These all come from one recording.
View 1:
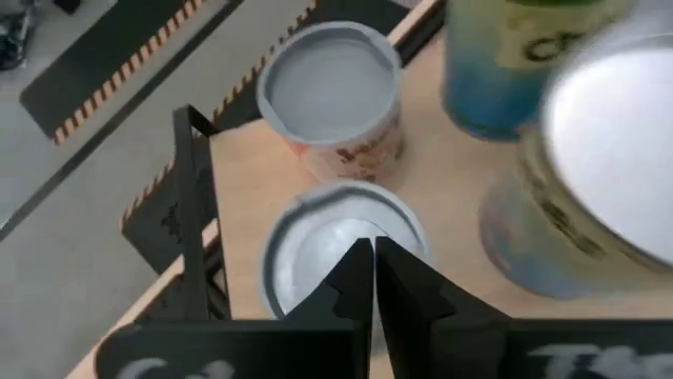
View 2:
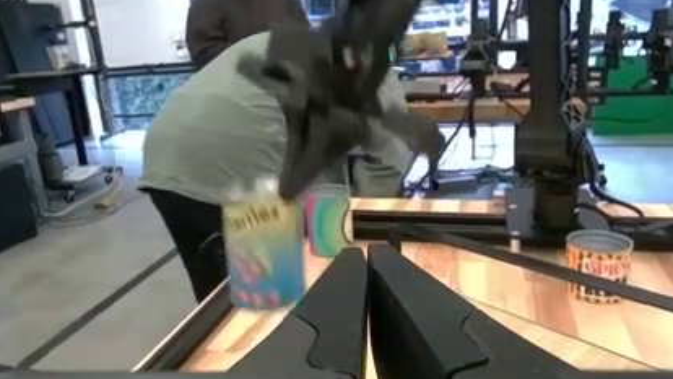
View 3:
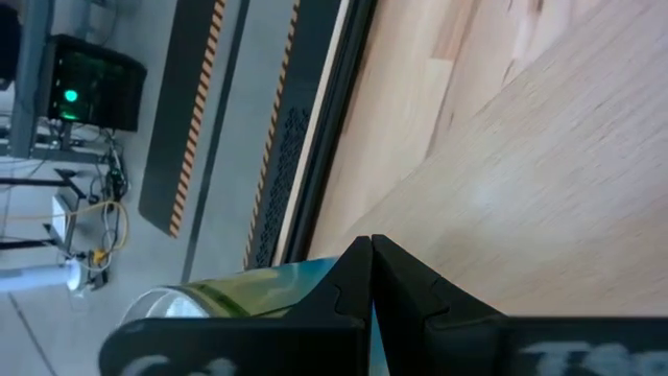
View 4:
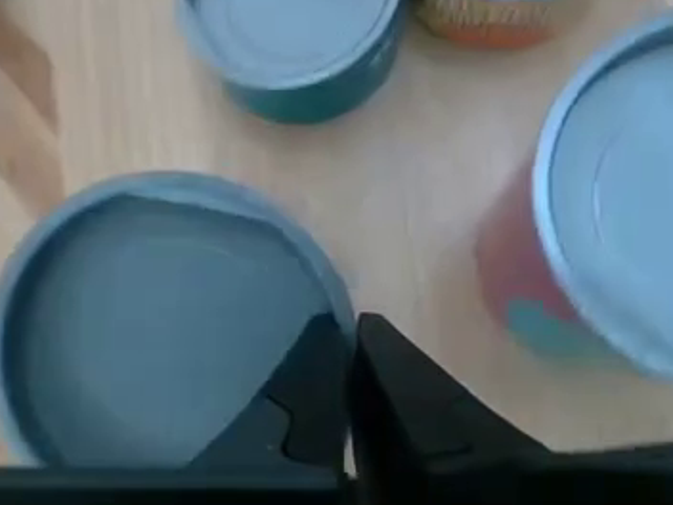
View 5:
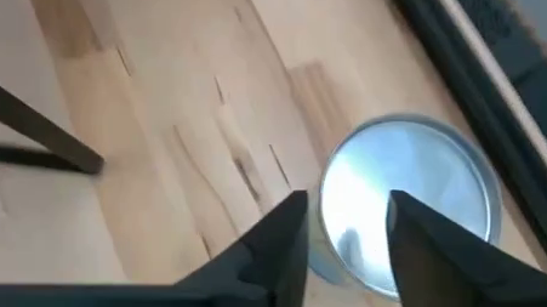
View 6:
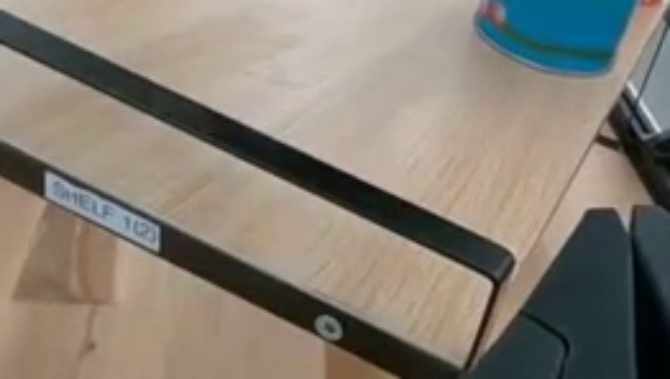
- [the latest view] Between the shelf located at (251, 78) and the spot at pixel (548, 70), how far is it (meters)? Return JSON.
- {"value_m": 0.125}
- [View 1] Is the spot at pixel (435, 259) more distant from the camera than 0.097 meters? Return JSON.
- {"value": true}
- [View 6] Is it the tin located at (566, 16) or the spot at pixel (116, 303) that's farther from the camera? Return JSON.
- {"value": "spot at pixel (116, 303)"}
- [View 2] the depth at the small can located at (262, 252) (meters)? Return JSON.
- {"value_m": 0.435}
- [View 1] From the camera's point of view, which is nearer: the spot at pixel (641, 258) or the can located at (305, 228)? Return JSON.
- {"value": "spot at pixel (641, 258)"}
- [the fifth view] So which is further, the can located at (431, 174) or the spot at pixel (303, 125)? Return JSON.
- {"value": "spot at pixel (303, 125)"}
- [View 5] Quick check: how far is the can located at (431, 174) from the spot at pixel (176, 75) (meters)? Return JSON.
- {"value_m": 0.171}
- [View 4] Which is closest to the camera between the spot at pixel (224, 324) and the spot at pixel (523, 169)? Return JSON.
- {"value": "spot at pixel (224, 324)"}
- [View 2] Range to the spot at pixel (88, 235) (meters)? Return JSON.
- {"value_m": 3.108}
